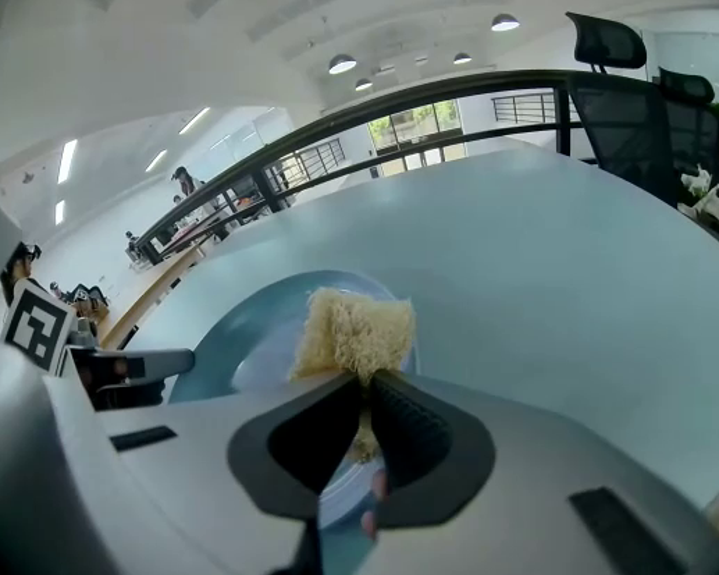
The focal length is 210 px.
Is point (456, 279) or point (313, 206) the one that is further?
point (313, 206)

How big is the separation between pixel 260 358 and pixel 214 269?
0.436m

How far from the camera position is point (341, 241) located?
36.7 cm

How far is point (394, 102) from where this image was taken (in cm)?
58.3

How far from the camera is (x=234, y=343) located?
22.6 cm

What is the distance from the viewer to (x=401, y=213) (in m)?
0.375

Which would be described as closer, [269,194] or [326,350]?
[326,350]

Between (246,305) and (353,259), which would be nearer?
(246,305)

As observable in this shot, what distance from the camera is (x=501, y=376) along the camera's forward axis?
12.5 centimetres

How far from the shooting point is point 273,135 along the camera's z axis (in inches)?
163.51

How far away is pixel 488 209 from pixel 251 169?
99.5cm

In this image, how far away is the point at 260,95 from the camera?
2.786 metres

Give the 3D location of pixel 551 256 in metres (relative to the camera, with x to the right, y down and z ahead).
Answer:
(0.211, -0.028, 0.178)

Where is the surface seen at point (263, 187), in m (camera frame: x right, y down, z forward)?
(-0.470, -0.475, 0.890)

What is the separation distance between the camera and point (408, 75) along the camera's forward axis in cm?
412.3

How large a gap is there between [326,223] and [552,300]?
0.439m

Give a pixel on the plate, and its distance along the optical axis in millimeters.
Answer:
[256,334], 232 millimeters

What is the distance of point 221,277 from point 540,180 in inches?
28.77

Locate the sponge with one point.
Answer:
[353,330]
